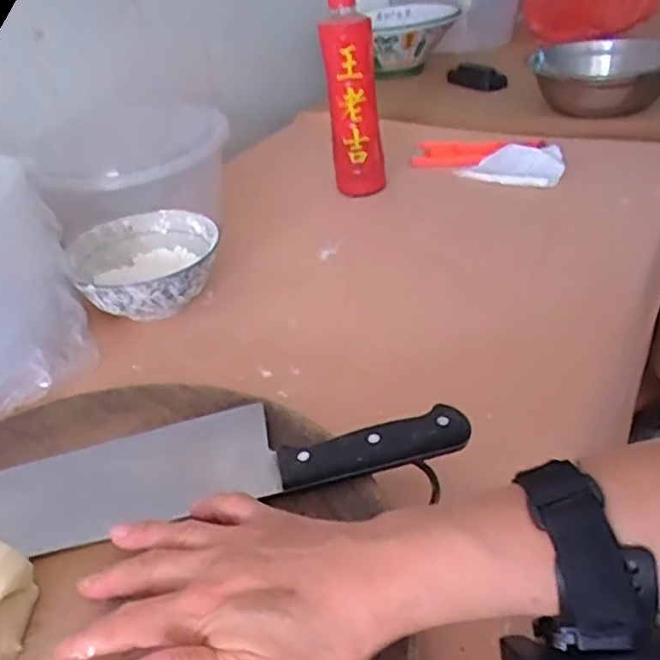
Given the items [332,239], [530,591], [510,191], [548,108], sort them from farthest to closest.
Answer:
[548,108]
[332,239]
[510,191]
[530,591]

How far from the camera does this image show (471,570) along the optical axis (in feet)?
0.833

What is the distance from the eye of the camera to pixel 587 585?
0.243 m

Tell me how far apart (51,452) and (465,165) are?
2.045 ft

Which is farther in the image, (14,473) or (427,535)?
(14,473)

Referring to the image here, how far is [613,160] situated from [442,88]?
1.322 ft

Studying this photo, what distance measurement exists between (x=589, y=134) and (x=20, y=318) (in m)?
0.745

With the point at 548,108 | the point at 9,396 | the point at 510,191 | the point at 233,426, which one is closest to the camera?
the point at 233,426

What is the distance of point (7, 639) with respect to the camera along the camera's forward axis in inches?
11.99

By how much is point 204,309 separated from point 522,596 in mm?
449

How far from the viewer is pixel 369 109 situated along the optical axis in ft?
2.558

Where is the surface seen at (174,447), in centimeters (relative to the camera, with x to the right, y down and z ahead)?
(-9.4, 7.1, 40.4)

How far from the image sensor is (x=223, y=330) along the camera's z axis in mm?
599

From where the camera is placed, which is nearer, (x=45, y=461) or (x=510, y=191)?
(x=45, y=461)

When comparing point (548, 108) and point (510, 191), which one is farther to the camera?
point (548, 108)

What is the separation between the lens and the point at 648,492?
25.3cm

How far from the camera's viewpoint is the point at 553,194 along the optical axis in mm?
790

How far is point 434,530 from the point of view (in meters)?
0.267

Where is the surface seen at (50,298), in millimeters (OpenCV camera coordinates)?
(-237, -27, 563)

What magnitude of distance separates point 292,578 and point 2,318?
0.361 metres

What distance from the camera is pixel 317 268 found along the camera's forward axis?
2.193 feet

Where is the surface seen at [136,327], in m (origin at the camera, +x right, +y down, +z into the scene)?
(-0.181, -0.003, 0.621)

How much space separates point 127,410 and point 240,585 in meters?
0.215
